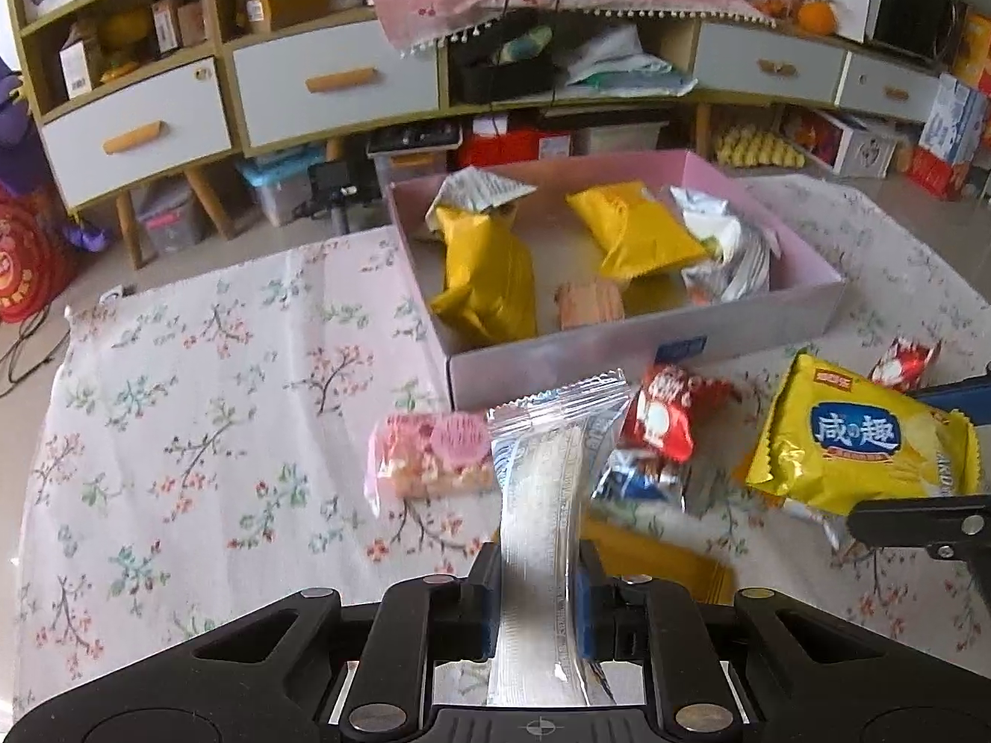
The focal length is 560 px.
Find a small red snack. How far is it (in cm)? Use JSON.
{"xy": [672, 395], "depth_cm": 25.0}
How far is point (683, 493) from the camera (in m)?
0.237
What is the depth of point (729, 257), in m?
0.307
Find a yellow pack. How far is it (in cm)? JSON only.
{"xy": [842, 439], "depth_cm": 16.1}
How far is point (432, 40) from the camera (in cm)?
78.9
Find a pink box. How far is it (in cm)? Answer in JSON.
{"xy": [796, 311], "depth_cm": 30.5}
